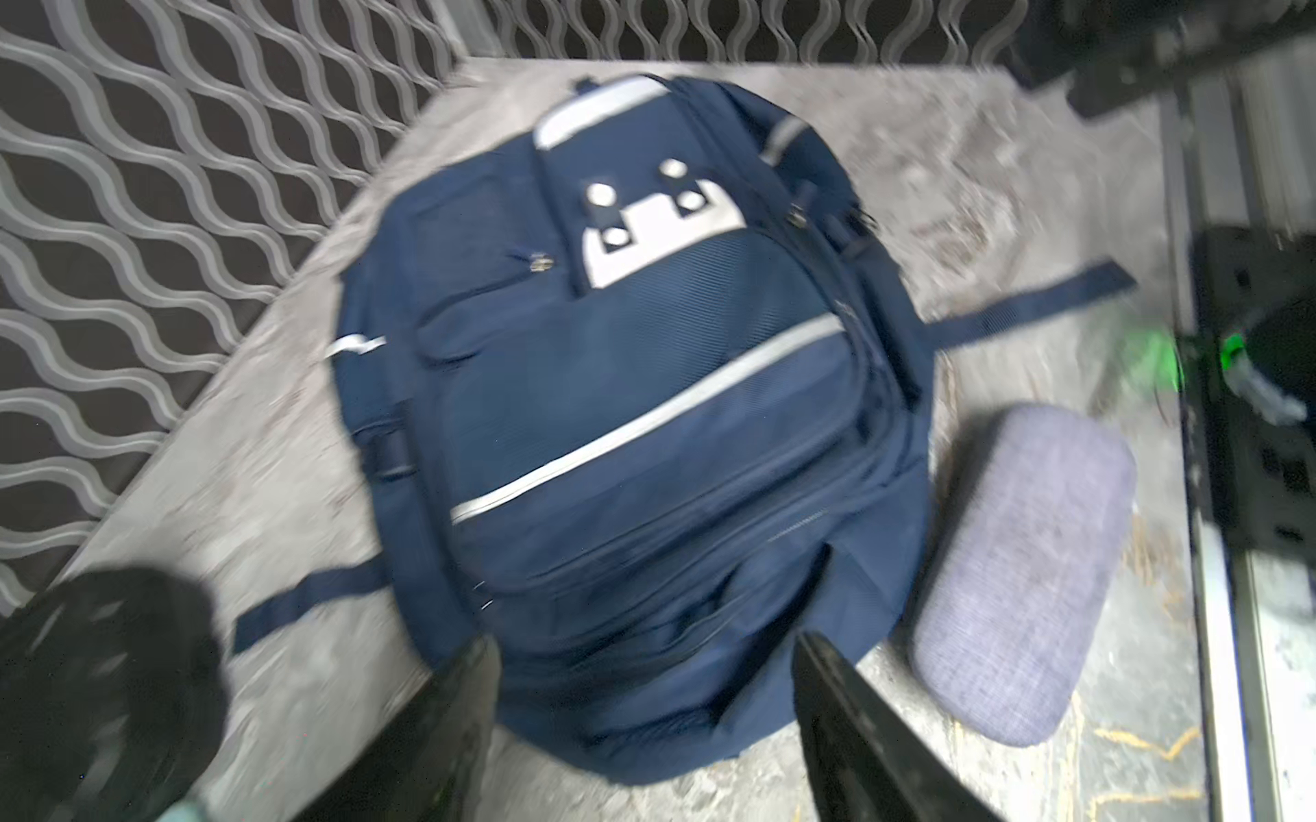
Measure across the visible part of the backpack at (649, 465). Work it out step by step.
Real size ~ 39.5 cm
Edge pixels: (522, 737), (808, 128)
Size in the image = sqrt((808 - 522)**2 + (737 - 128)**2) = 673 px
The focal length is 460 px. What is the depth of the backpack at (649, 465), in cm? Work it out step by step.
Distance from the camera = focal length * real size / size in the image = 460 * 39.5 / 673 = 27.0 cm
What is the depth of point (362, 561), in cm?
31.9
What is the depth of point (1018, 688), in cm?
19.8
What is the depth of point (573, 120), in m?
0.381
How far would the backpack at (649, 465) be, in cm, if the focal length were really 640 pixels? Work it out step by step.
Distance from the camera = focal length * real size / size in the image = 640 * 39.5 / 673 = 37.6 cm
